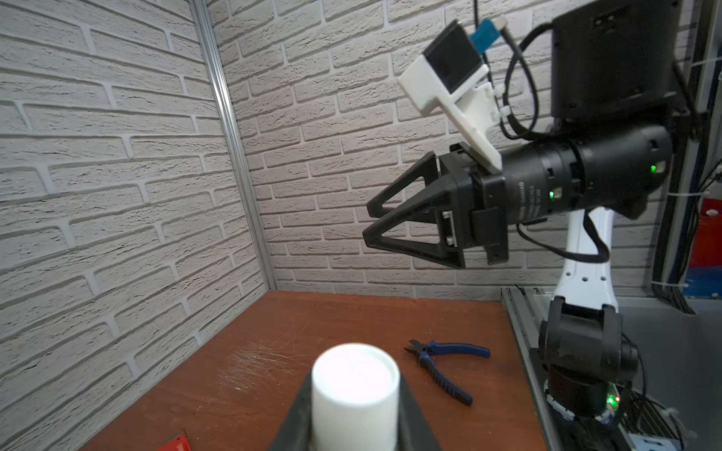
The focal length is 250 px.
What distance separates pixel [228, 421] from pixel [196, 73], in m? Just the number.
0.793
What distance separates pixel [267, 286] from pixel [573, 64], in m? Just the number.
0.918
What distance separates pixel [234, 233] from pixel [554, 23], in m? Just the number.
0.825
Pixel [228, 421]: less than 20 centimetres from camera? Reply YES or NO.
NO
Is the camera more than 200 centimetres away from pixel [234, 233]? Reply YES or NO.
NO
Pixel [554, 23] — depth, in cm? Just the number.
16.1
